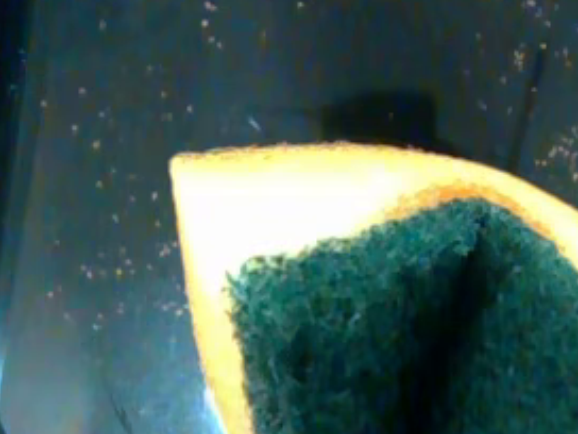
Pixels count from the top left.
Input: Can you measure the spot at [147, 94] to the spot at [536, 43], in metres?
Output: 0.102
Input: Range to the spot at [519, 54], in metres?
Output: 0.177
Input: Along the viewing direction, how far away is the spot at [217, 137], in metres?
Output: 0.189
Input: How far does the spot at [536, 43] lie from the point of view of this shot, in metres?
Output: 0.176
